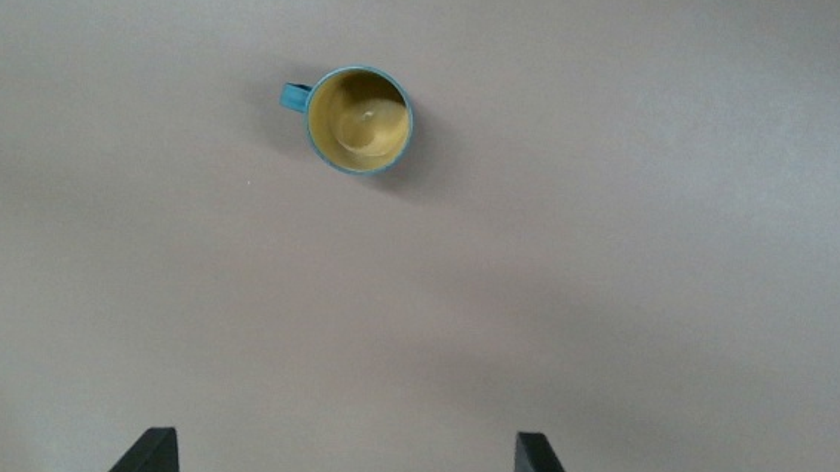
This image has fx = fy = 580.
Would moving the gripper 20 centimeters in its pointing direction leave it still before the cup?
Answer: yes
Give the vertical distance between the gripper's pointing direction and the cup in the hand-mounted camera view.
Answer: 13.1 centimeters up
